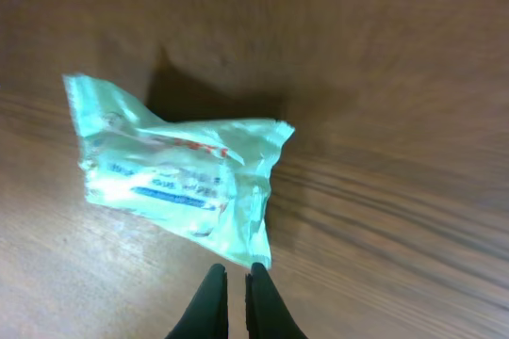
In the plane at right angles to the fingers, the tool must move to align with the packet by 2.3 centimeters to the left and 1.1 centimeters up.
